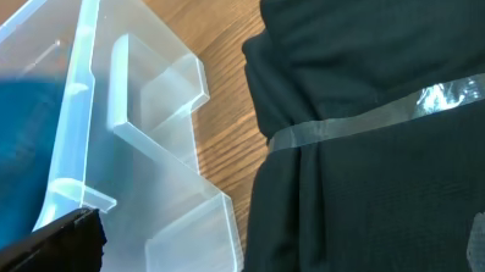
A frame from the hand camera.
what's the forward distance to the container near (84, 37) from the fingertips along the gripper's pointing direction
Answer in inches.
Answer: 5.6 in.
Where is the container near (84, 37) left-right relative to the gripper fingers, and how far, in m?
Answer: Left: 0.114 m.
